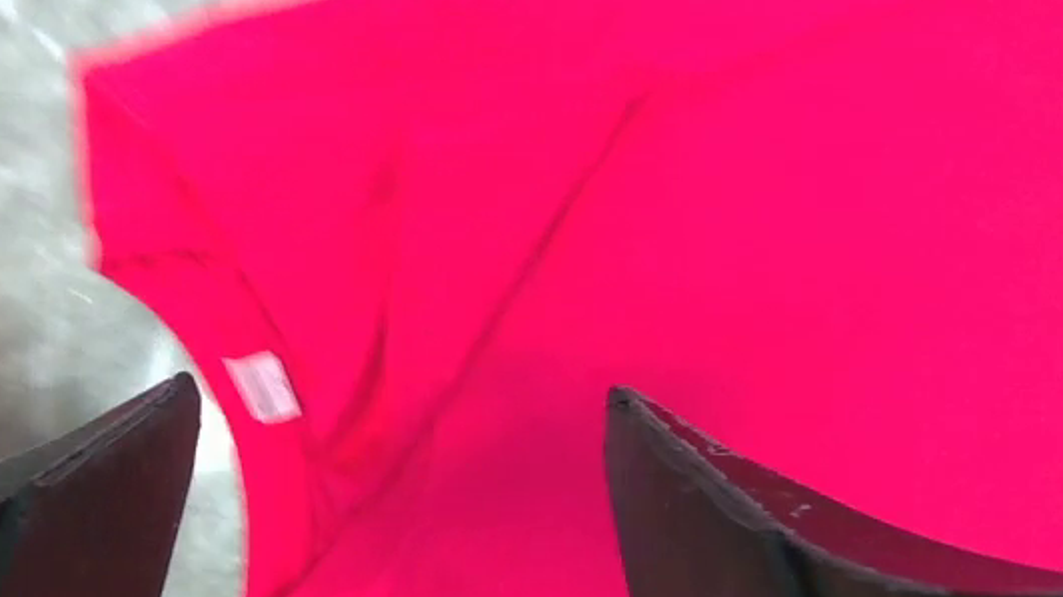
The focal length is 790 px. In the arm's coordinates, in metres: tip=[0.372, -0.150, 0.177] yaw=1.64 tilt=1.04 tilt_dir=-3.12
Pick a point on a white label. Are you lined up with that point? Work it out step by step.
White label: pixel (258, 374)
Going straight down, the gripper lands at: (388, 416)
Gap right in the image ≈ -0.051 m
Gap up in the image ≈ 0.017 m
Image right, in the arm's axes = (cos(yaw), sin(yaw)) = (cos(1.64), sin(1.64)) = (-0.069, 0.998)
Image up, in the arm's axes = (-sin(yaw), cos(yaw)) = (-0.998, -0.069)
Move = gap right × image right + gap up × image up = -0.051 × (-0.069, 0.998) + 0.017 × (-0.998, -0.069) = (-0.013, -0.052) m
Target = tip + move = (0.372, -0.150) + (-0.013, -0.052) = (0.359, -0.202) m
Distance to move = √((-0.013)² + (-0.052)²) = 0.054 m
Lined up (within 0.02 m)? 0.054 ≥ 0.02, so no
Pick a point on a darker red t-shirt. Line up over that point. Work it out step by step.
Darker red t-shirt: pixel (720, 144)
Going straight down, the gripper lands at: (388, 416)
Gap right in the image ≈ 0.140 m
Gap up in the image ≈ 0.118 m
Image right, in the arm's axes = (cos(yaw), sin(yaw)) = (cos(1.64), sin(1.64)) = (-0.069, 0.998)
Image up, in the arm's axes = (-sin(yaw), cos(yaw)) = (-0.998, -0.069)
Move = gap right × image right + gap up × image up = 0.140 × (-0.069, 0.998) + 0.118 × (-0.998, -0.069) = (-0.127, 0.132) m
Target = tip + move = (0.372, -0.150) + (-0.127, 0.132) = (0.245, -0.018) m
Distance to move = √((-0.127)² + 0.132²) = 0.183 m
Already lined up (within 0.02 m)? 0.183 ≥ 0.02, so no
